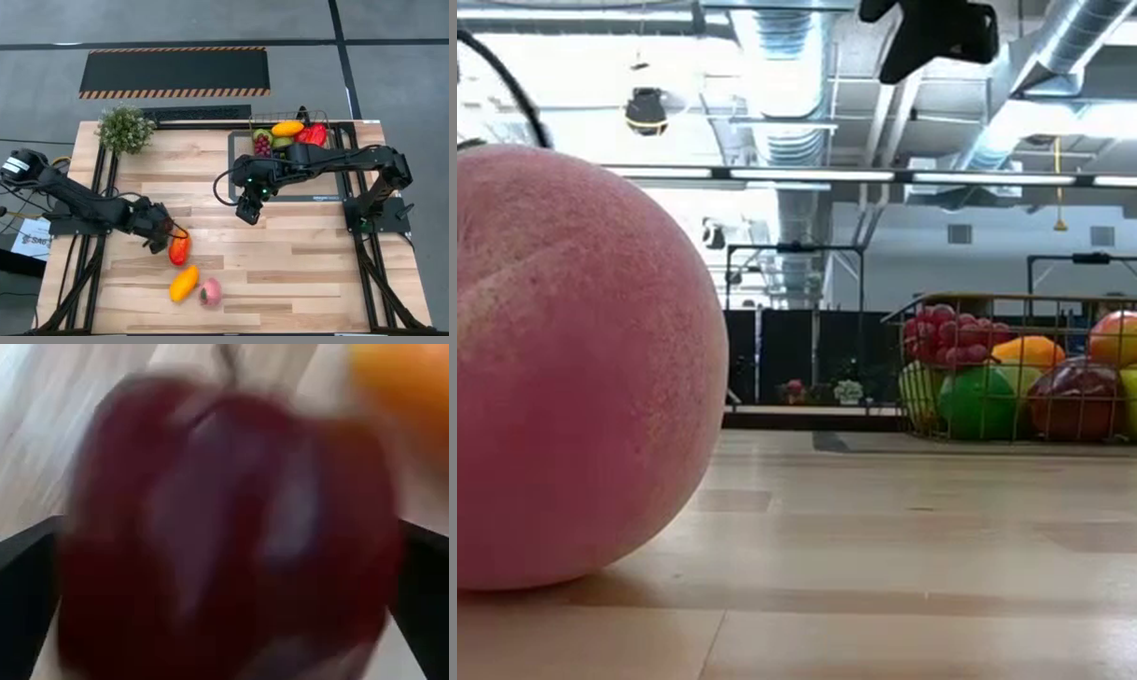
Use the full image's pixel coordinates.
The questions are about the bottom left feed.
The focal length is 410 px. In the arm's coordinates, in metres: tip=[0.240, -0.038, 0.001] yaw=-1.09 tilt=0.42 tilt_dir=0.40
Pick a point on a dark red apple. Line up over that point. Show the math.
Dark red apple: pixel (232, 528)
Going straight down, the gripper lands at: (216, 534)
Gap right in the picture ≈ -0.001 m
Gap up in the picture ≈ 0.004 m
Picture right, in the arm's axes = (cos(yaw), sin(yaw)) = (cos(-1.09), sin(-1.09)) = (0.462, -0.887)
Picture up, in the arm's axes = (-sin(yaw), cos(yaw)) = (0.887, 0.462)
Move = gap right * picture right + gap up * picture up = -0.001 * (0.462, -0.887) + 0.004 * (0.887, 0.462) = (0.003, 0.003) m
Target = tip + move = (0.240, -0.038) + (0.003, 0.003) = (0.243, -0.035) m
Length of the move = sqrt(0.003^2 + 0.003^2) = 0.004 m
Lined up to begin with (within 0.02 m)? 0.004 < 0.02, so yes
